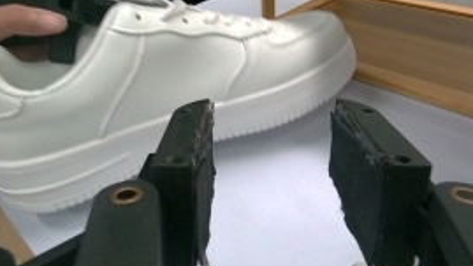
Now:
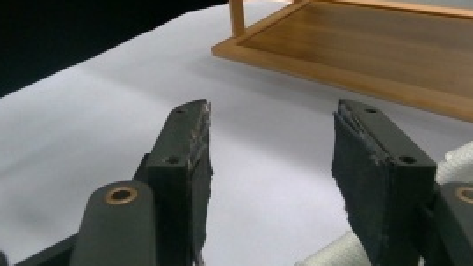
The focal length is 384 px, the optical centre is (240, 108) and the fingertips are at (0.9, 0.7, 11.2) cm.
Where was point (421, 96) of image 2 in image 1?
[457, 99]
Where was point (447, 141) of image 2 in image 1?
out of view
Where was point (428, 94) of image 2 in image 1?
[464, 97]
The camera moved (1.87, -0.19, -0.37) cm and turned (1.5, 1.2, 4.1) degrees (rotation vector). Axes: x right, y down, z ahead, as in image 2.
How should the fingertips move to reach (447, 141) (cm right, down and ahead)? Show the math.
Match in image 1: out of view, so can't triangulate
Estimated depth ≈ 29.1 cm
Right of the camera = (x - centre x) × depth / focal length = (447 - 240) × 29.1 / 384 = 15.7 cm
Down from the camera = (y - centre y) × depth / focal length = (141 - 108) × 29.1 / 384 = 2.5 cm
From the fingertips = (right, down, depth) - fingertips = (15.7, 2.5, 29.1) - (0.9, 0.7, 11.2) = (14.8, 1.8, 17.9) cm
Between the fingers? no
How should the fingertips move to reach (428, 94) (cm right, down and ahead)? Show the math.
Match in image 1: (464, 97)
Lens distortion: small
With the camera's turn undone = (464, 97) rotated by (-1.5, -1.2, -4.1) degrees = (452, 92)
Disparity in x = 452 - 428 = 24 px
Pixels from centre = 452 - 240 = 212 px
Depth = (focal length × move right - pixels from centre × move ahead) / disparity = (384 × 1.87 - 212 × (-0.37)) / 24 = (718.08 - (-78.44)) / 24 = 796.52 / 24 = 33.2 cm
Right of the camera ≈ 16.4 cm
Down from the camera ≈ -1.3 cm
From the fingertips = (right, down, depth) - fingertips = (16.4, -1.3, 33.2) - (0.9, 0.7, 11.2) = (15.5, -2.0, 22.0) cm
Between the fingers? no
